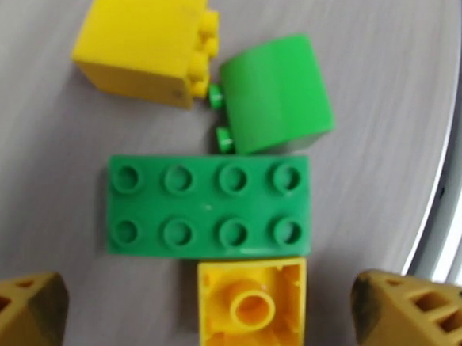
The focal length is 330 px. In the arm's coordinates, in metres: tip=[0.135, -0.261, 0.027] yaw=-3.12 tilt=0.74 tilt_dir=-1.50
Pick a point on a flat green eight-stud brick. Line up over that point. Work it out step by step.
Flat green eight-stud brick: pixel (208, 205)
Where the gripper would land: (210, 297)
Gap right in the picture ≈ 0.000 m
Gap up in the picture ≈ 0.029 m
Picture right, in the arm's axes = (cos(yaw), sin(yaw)) = (cos(-3.12), sin(-3.12)) = (-1.000, -0.022)
Picture up, in the arm's axes = (-sin(yaw), cos(yaw)) = (0.022, -1.000)
Move = gap right · picture right + gap up · picture up = 0.000 · (-1.000, -0.022) + 0.029 · (0.022, -1.000) = (0.001, -0.029) m
New position = tip + move = (0.135, -0.261) + (0.001, -0.029) = (0.136, -0.290) m
Length of the move = √(0.001² + (-0.029)²) = 0.029 m
Lined up before moving (within 0.02 m)? 0.029 ≥ 0.02, so no
